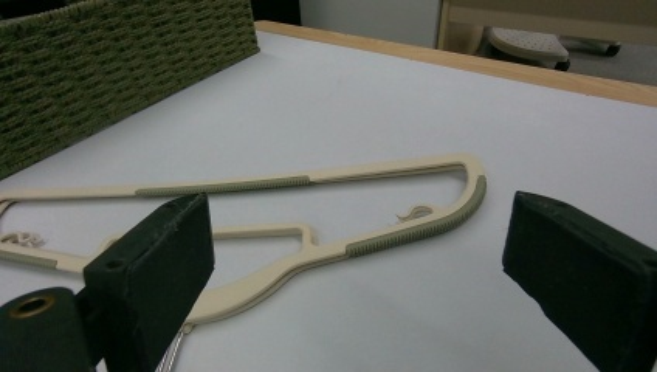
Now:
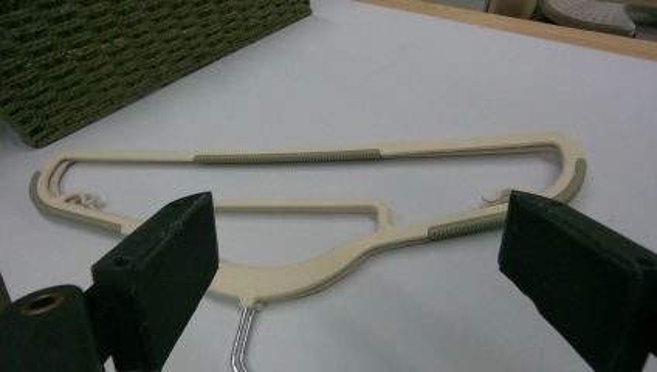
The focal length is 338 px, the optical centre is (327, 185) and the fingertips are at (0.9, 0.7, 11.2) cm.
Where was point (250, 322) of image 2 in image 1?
[177, 345]
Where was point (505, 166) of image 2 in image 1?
[421, 185]
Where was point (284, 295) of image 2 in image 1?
[212, 316]
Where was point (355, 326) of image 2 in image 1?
[276, 341]
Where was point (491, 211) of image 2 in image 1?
[403, 226]
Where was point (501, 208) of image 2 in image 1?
[412, 223]
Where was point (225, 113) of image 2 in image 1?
[170, 148]
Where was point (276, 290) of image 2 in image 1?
[204, 312]
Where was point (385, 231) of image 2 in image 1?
[307, 251]
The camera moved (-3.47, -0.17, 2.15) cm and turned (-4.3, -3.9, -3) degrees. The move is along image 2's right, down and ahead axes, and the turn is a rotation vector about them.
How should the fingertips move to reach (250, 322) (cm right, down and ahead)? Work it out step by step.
In image 1: (177, 345)
Lens distortion: small
Without the rotation = (177, 345) rotated by (4.3, 3.9, 3) degrees = (201, 304)
Parallax in x = 201 - 250 = -49 px
Pixels from centre = 201 - 327 = -126 px
Depth = (focal length * move right - pixels from centre * move ahead) / parallax = (338 * (-3.47) - (-126) * 2.15) / (-49) = (-1172.86 - (-270.9)) / (-49) = -901.96 / (-49) = 18.4 cm
Right of the camera = (x - centre x) * depth / focal length = (250 - 327) * 18.4 / 338 = -4.2 cm
Down from the camera = (y - centre y) * depth / focal length = (322 - 185) * 18.4 / 338 = 7.5 cm
From the fingertips = (right, down, depth) - fingertips = (-4.2, 7.5, 18.4) - (0.9, 0.7, 11.2) = (-5.1, 6.8, 7.2) cm
Between the fingers? no
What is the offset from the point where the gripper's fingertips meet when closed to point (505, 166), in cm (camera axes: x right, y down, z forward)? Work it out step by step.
In image 1: (421, 185)
Lens distortion: small
Without the rotation = (421, 185) rotated by (4.3, 3.9, 3) degrees = (447, 165)
Parallax in x = 447 - 505 = -58 px
Pixels from centre = 447 - 327 = 120 px
Depth = (focal length * move right - pixels from centre * move ahead) / parallax = (338 * (-3.47) - 120 * 2.15) / (-58) = (-1172.86 - 258) / (-58) = -1430.86 / (-58) = 24.7 cm
Right of the camera = (x - centre x) * depth / focal length = (505 - 327) * 24.7 / 338 = 13.0 cm
Down from the camera = (y - centre y) * depth / focal length = (166 - 185) * 24.7 / 338 = -1.4 cm
From the fingertips = (right, down, depth) - fingertips = (13.0, -1.4, 24.7) - (0.9, 0.7, 11.2) = (12.1, -2.1, 13.5) cm
Between the fingers? no
